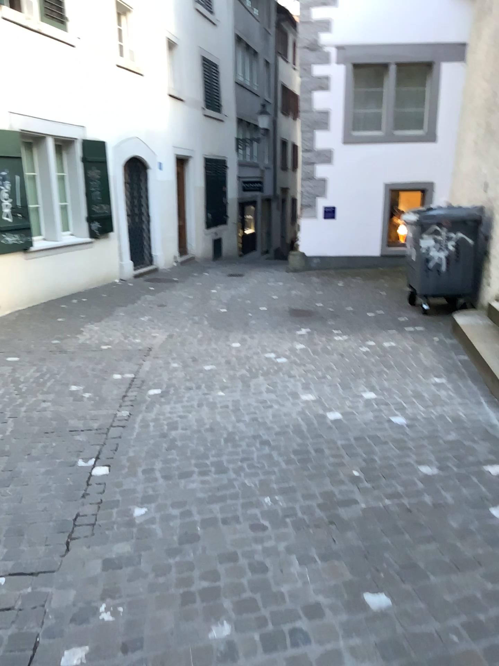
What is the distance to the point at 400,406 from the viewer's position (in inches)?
159

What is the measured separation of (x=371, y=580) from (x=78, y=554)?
1.27 metres

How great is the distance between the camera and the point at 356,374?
4840 millimetres

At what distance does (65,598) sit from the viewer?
7.07 ft

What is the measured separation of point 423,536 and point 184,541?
1.06 m

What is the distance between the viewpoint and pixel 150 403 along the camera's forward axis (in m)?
4.49

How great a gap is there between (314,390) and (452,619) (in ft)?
8.81

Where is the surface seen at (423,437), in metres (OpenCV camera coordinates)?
(1.09, 0.70, 3.46)

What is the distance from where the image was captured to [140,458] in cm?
348

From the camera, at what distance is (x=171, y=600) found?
2.11m

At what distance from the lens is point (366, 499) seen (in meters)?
2.76

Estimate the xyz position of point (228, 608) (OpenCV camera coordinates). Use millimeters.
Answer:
(-72, 1037, 2033)

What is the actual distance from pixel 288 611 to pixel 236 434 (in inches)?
70.9

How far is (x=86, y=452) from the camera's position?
141 inches

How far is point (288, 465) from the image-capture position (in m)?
3.22

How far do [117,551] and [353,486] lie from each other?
4.02ft

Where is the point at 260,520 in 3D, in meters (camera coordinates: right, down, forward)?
(0.05, 0.93, 2.64)
